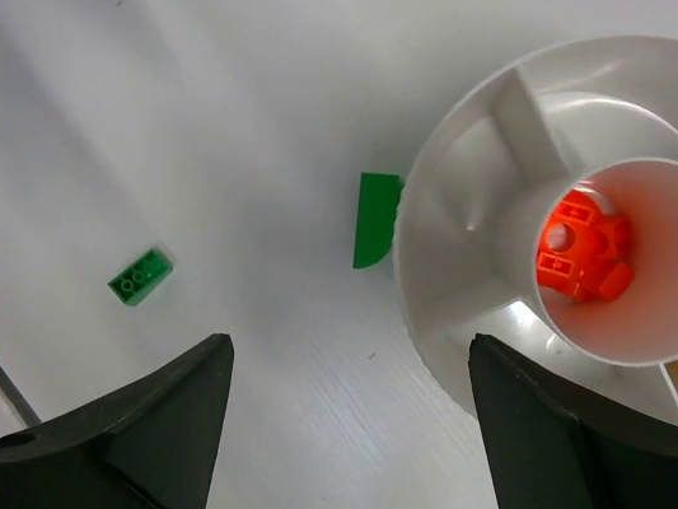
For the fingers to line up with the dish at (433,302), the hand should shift 31 millimetres to the right.
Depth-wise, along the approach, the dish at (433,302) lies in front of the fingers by 34 millimetres.
